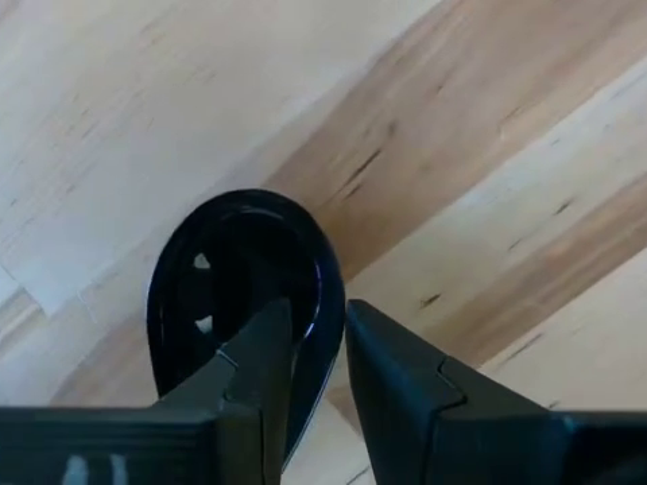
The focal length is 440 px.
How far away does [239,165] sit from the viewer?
0.114 m

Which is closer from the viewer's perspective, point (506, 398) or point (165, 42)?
point (506, 398)

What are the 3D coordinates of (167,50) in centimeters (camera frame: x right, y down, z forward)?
(-4.0, -4.9, 10.8)

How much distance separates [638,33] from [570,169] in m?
0.037

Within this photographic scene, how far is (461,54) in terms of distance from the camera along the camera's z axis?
11.6 cm

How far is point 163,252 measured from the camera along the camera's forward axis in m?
0.111

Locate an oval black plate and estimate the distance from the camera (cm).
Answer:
[235, 263], 11.1 cm

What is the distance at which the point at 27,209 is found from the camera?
0.362 ft

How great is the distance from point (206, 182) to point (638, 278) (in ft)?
0.404

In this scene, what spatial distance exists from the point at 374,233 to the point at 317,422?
0.057m

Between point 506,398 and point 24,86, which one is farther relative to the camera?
point 24,86

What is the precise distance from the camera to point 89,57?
10.7 cm

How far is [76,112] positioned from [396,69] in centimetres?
8.4

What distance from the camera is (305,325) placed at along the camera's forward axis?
11.2 cm

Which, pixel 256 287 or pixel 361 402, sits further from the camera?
pixel 256 287

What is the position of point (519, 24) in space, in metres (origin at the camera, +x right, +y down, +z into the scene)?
(0.050, -0.056, 0.116)

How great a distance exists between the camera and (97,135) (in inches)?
4.31

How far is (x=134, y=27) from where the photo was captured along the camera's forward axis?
0.350ft
